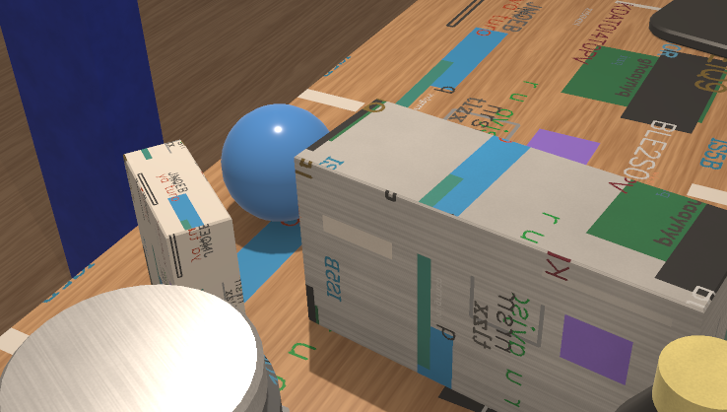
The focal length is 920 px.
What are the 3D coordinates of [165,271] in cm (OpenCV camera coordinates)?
(-8.7, 2.9, 40.6)

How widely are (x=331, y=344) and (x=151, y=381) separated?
18.1 cm

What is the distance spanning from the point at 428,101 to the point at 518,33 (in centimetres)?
13.2

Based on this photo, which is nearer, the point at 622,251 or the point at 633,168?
the point at 622,251

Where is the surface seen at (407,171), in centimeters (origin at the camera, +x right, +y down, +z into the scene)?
(1.9, -1.5, 39.3)

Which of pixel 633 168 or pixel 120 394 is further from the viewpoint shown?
pixel 633 168

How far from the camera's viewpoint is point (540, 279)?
355 mm

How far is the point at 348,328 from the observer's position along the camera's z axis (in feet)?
1.467

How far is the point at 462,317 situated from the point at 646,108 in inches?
11.78

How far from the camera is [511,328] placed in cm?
37.8

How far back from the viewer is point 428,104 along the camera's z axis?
2.099 feet

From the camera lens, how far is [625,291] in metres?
0.333

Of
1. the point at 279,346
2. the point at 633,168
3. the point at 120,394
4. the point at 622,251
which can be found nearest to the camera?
the point at 120,394

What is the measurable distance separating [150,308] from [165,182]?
116 mm

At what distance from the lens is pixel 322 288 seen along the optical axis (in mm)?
443

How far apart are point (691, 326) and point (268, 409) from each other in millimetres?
151

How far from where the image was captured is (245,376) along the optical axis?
0.277 meters

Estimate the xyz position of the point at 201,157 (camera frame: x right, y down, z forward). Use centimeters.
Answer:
(-41.7, -12.6, 236.8)

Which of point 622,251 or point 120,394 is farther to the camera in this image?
point 622,251

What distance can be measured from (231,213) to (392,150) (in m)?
0.165

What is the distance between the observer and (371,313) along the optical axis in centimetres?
43.0

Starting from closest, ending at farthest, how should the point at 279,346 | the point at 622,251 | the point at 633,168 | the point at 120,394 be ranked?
the point at 120,394 → the point at 622,251 → the point at 279,346 → the point at 633,168

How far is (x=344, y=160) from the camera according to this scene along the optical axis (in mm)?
403
